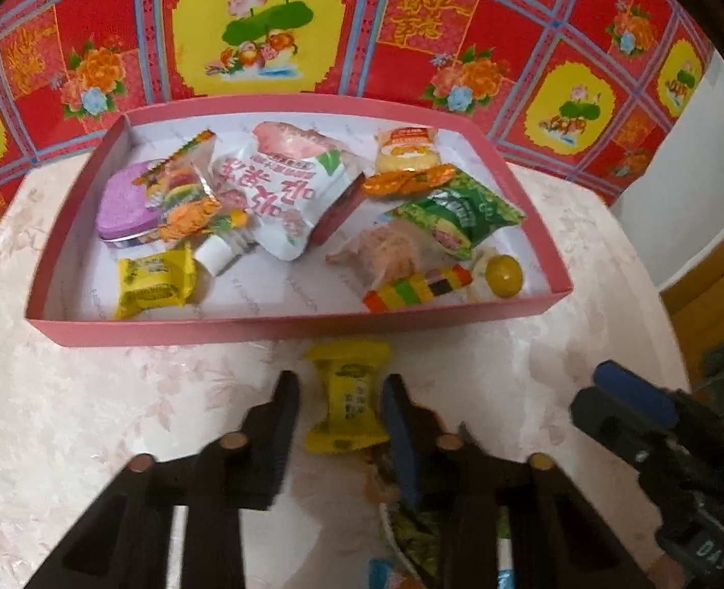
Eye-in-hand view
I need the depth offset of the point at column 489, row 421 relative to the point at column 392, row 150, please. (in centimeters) About -3.8 centimeters.
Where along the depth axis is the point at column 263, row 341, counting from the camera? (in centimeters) About 13.1 centimeters.
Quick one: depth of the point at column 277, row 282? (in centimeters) About 14.6 centimeters.
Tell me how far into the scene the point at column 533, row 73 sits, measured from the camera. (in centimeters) About 19.1 centimeters.
